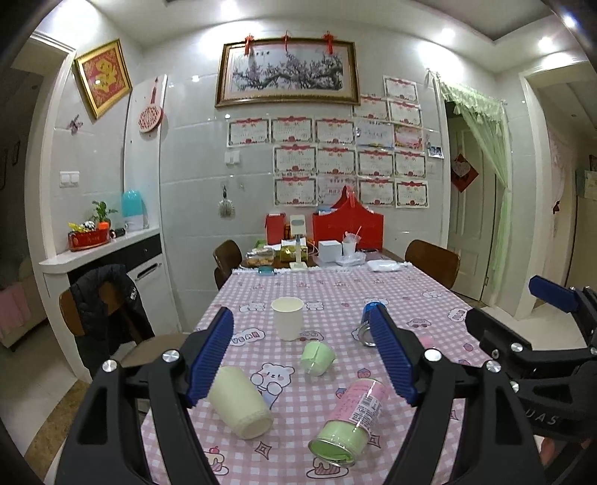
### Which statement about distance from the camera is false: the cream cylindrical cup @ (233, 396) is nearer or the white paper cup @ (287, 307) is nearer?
the white paper cup is nearer

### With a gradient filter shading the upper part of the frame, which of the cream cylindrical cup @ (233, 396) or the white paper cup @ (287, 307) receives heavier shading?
the white paper cup

